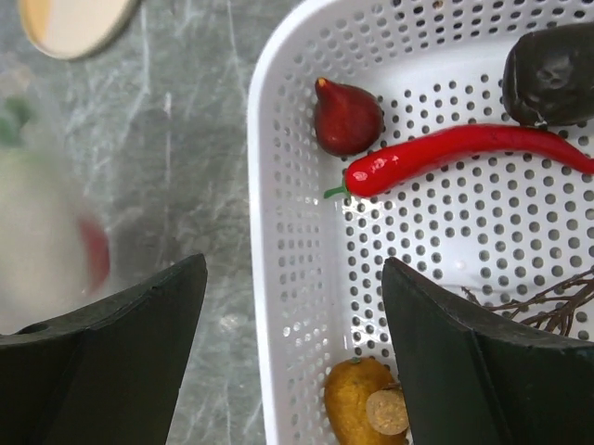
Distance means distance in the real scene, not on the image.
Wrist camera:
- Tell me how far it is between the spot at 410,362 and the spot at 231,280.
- Approx. 25.3 centimetres.
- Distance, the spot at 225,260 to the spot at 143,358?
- Approx. 25.1 centimetres.
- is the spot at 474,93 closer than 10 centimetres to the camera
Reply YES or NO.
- NO.
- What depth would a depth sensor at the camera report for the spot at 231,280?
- Approx. 34.1 centimetres.
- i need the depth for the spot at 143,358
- Approx. 9.5 centimetres.
